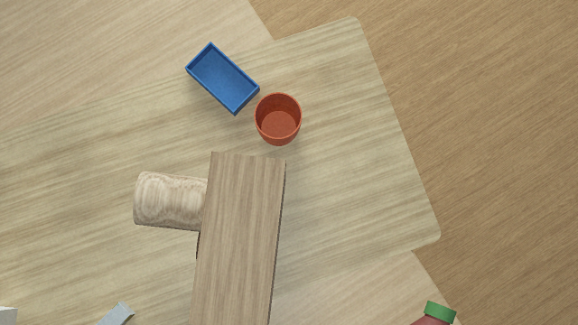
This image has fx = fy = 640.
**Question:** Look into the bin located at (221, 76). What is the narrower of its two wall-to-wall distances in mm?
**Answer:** 37

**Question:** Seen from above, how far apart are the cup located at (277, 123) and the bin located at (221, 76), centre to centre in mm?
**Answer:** 81

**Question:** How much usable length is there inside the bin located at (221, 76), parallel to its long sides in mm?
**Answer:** 71

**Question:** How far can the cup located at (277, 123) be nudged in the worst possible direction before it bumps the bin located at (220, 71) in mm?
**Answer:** 22

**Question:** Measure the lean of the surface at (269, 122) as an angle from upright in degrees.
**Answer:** 89

